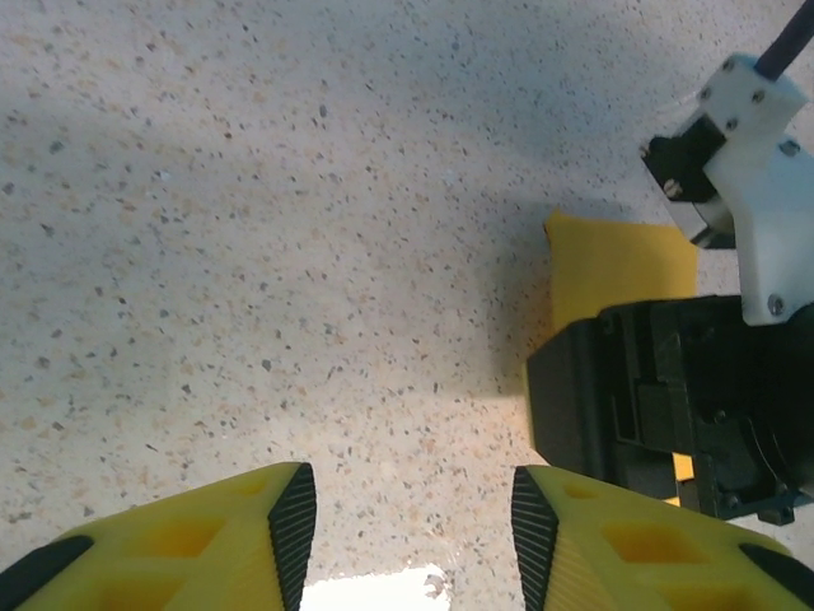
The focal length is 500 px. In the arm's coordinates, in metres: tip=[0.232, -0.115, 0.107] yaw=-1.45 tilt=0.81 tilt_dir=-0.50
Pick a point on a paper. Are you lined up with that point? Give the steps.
Paper: at (623, 275)
Where the gripper would land, going straight down: (271, 437)
Gap right in the picture ≈ 0.155 m
Gap up in the picture ≈ 0.070 m
Picture right, in the arm's axes = (cos(yaw), sin(yaw)) = (cos(-1.45), sin(-1.45)) = (0.121, -0.993)
Picture up, in the arm's axes = (-sin(yaw), cos(yaw)) = (0.993, 0.121)
Move = gap right * picture right + gap up * picture up = 0.155 * (0.121, -0.993) + 0.070 * (0.993, 0.121) = (0.088, -0.145) m
Goal = tip + move = (0.232, -0.115) + (0.088, -0.145) = (0.320, -0.260) m
Length of the move = sqrt(0.088^2 + (-0.145)^2) = 0.170 m
Lined up (within 0.02 m)? 0.170 >= 0.02, so no
